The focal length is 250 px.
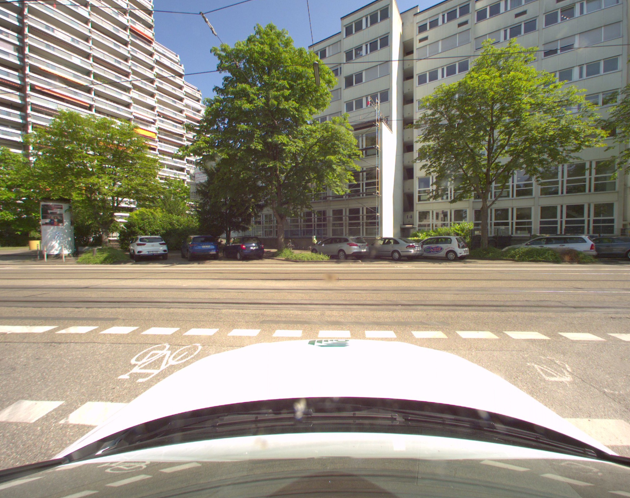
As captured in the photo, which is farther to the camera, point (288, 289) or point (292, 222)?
point (292, 222)

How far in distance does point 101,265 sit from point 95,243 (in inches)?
488

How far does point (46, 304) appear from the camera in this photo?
5.97 meters

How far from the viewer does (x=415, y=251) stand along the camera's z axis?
14338 mm

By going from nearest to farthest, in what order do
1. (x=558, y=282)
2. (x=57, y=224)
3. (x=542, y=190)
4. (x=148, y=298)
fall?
(x=148, y=298) < (x=558, y=282) < (x=57, y=224) < (x=542, y=190)

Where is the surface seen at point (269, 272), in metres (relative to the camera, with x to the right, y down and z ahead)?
(-1.85, 0.96, 10.46)

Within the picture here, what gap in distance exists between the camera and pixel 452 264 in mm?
13061

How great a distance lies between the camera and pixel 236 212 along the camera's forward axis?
20.7 metres

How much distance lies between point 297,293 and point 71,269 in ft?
43.9

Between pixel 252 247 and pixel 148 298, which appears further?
pixel 252 247

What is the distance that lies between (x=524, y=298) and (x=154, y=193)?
24.8 meters

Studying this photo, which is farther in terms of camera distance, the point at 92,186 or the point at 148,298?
the point at 92,186

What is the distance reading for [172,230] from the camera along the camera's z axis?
22.8 metres

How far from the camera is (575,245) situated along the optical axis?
45.0ft

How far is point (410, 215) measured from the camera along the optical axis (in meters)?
28.9

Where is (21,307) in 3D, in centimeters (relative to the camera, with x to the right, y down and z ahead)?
(-644, 125, 584)

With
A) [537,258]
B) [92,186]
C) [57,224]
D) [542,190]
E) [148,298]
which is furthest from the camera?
[542,190]

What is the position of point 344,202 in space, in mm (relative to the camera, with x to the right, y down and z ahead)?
(2997, -4547, 24762)

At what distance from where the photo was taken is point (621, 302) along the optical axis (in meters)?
5.07

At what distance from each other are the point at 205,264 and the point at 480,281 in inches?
527

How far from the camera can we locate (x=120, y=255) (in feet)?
53.1

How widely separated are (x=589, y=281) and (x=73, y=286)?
15.8 metres

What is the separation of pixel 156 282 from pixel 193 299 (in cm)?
319
